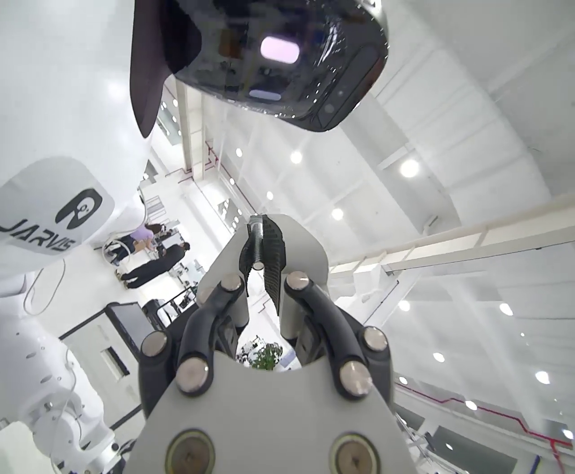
What's the camera depth reading for the point at x=57, y=381, in metres?
0.32

What's the camera depth reading for the point at x=492, y=365, in metres?
3.17

What's the camera depth reading for the point at x=230, y=120, in metres?
5.40

